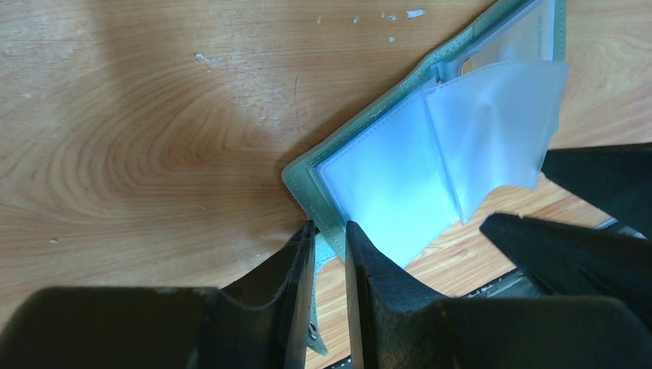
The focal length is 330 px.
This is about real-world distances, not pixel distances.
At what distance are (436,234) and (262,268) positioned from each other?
12.8 centimetres

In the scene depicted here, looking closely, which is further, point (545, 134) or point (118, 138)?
point (545, 134)

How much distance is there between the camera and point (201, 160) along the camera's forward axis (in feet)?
0.37

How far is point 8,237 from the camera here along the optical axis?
94 millimetres

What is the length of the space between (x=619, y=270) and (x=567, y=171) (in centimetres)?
6.7

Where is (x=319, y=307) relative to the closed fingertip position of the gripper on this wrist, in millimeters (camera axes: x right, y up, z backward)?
(-6, -50, -36)

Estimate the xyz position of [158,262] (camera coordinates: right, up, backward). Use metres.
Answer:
(-0.064, -0.028, -0.122)

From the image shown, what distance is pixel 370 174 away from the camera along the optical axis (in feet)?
0.48

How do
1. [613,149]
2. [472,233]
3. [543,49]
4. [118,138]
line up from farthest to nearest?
[472,233] > [543,49] > [613,149] > [118,138]

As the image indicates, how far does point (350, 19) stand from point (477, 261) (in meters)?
0.22

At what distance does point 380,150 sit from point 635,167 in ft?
0.34

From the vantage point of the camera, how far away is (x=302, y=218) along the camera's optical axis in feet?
0.48

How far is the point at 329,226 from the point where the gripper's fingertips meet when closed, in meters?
0.000

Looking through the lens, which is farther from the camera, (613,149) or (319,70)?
(613,149)

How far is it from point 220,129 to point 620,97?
0.29 meters

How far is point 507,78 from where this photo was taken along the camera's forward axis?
15.7cm

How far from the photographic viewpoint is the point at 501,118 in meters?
0.17

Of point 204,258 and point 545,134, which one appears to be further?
point 545,134

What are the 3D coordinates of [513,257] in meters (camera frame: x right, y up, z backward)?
(0.077, -0.030, -0.140)

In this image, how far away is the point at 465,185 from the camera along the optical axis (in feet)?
0.58

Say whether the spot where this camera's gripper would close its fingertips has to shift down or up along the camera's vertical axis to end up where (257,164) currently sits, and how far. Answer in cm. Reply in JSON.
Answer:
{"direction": "up", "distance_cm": 2.6}

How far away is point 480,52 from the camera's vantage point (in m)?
0.14

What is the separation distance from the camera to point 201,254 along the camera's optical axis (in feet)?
0.43

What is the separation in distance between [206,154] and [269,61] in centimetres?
3.7

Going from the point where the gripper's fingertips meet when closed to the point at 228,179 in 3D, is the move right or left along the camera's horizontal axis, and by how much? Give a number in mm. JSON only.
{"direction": "left", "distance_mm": 36}

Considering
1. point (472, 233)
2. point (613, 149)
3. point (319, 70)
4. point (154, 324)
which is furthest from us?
point (472, 233)

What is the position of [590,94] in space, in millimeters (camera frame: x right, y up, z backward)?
(177, 64, -224)
